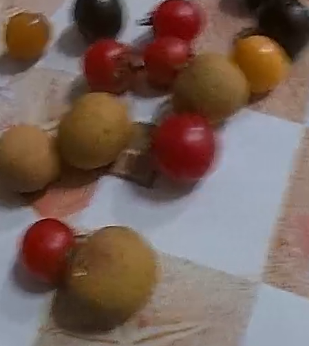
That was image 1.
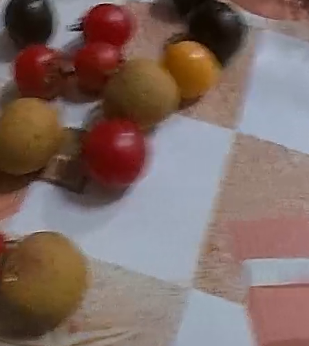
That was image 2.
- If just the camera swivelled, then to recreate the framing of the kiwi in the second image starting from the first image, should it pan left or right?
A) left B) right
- B
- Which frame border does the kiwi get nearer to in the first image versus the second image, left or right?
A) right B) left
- A
